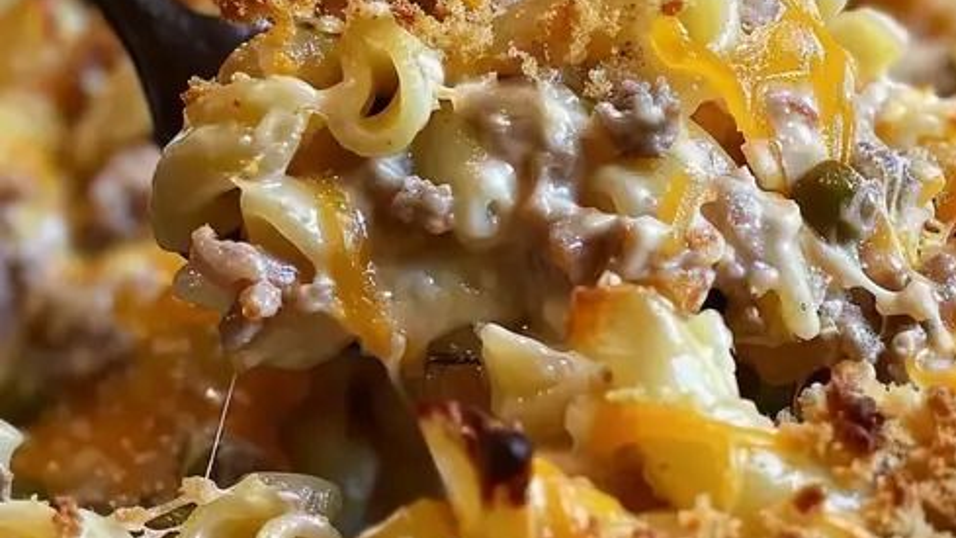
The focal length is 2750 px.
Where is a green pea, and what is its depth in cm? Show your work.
Pixel: (831, 200)
Edge pixels: (816, 165), (849, 239)
Size in pixels = sqrt((849 - 816)^2 + (239 - 165)^2) = 81 px
Physical size ≈ 1.0 cm
Depth = focal length * physical size / size in pixels = 2750 * 1.0 / 81 = 34.0 cm
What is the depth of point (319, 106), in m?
0.331
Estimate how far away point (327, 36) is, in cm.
33.9
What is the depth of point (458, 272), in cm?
33.4
